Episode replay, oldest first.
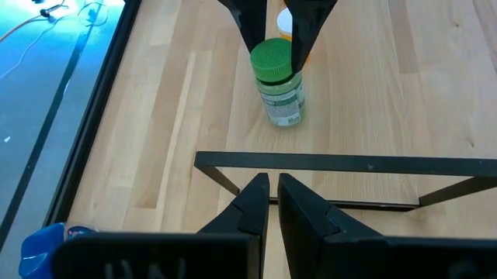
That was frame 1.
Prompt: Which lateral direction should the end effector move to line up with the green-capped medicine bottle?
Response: right

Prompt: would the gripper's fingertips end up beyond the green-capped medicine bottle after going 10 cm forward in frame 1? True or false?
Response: false

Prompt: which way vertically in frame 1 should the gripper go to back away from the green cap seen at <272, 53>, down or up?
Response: down

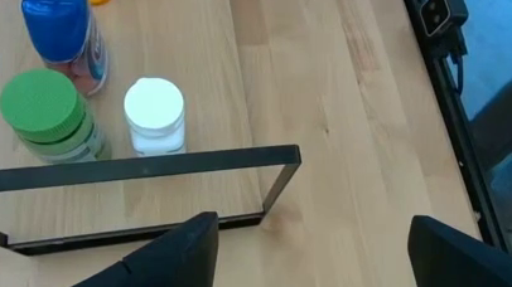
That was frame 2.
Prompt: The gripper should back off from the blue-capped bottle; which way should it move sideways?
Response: right

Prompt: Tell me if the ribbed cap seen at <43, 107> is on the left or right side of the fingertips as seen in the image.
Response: left

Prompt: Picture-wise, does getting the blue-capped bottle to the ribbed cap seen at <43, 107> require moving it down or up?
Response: down

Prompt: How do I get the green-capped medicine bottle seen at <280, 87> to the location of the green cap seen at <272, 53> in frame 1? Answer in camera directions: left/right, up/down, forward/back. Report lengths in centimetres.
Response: 0.9 to the left / 3.0 up / 1.3 back

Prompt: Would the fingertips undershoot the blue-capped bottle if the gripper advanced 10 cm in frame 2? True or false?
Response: true

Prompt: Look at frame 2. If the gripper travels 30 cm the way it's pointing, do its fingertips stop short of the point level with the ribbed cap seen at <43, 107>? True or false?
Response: false

